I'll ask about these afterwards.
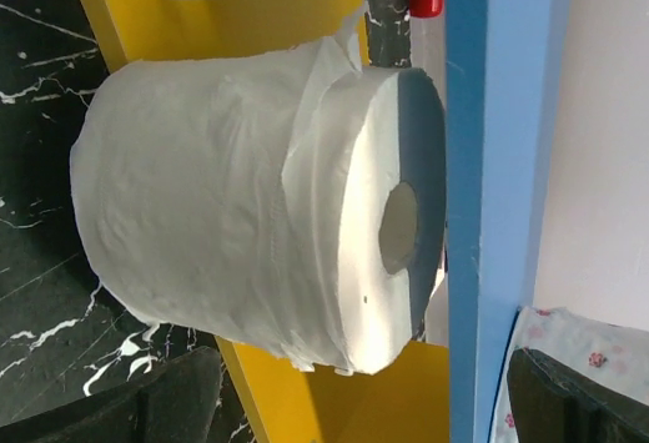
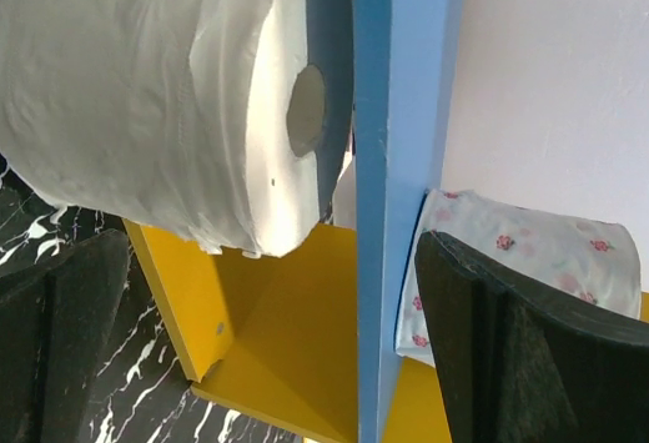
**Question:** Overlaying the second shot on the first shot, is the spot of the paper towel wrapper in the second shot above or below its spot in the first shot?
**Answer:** above

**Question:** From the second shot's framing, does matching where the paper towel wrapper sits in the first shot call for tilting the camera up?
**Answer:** yes

